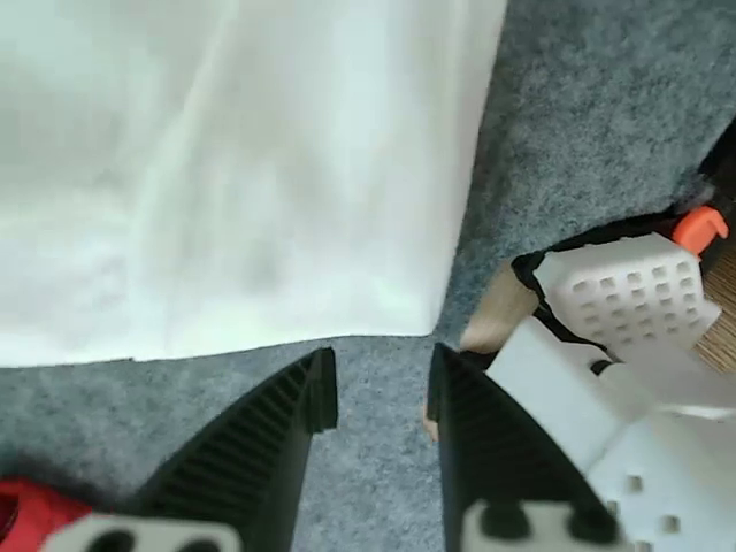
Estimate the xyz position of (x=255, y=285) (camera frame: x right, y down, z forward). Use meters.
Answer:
(-0.029, 0.002, 0.139)

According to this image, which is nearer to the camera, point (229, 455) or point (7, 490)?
point (229, 455)

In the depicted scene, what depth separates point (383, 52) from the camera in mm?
129

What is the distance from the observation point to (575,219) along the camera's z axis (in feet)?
0.596

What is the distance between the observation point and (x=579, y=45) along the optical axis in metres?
0.149

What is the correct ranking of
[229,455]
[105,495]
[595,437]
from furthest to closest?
[105,495] > [595,437] > [229,455]

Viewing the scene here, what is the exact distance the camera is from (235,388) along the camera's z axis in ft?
0.569

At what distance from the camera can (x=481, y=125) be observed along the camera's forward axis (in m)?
0.153

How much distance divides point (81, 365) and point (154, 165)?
66mm

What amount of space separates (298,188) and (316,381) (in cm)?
5.1

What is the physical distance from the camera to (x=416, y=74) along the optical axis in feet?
0.427

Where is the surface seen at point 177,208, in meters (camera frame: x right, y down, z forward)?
(-0.048, -0.017, 0.133)

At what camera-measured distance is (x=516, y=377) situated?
0.181 meters

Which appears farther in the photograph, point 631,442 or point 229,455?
point 631,442

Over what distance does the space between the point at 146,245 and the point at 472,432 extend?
9.2 centimetres

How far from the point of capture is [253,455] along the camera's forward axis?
9.3 centimetres

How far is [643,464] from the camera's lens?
0.457ft

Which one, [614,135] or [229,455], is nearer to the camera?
[229,455]

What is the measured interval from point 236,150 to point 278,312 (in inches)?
1.73

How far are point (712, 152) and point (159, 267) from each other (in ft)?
0.621

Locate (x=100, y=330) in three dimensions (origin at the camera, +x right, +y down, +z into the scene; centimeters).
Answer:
(-6.8, 1.4, 13.3)

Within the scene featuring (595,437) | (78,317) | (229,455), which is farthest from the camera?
(595,437)

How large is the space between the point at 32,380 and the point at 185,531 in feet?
0.345
